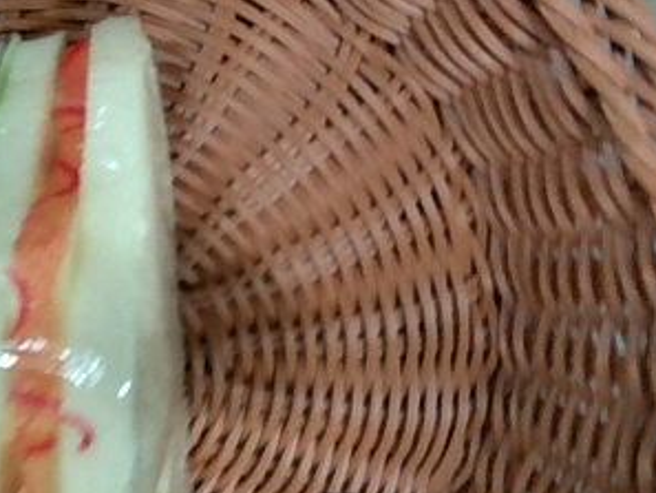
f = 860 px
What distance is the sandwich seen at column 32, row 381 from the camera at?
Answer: 134mm.
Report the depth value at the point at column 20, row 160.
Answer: 154mm.
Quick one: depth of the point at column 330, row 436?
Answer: 225mm.
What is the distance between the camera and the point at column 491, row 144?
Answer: 201mm.
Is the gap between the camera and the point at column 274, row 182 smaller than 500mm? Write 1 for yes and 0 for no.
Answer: 1
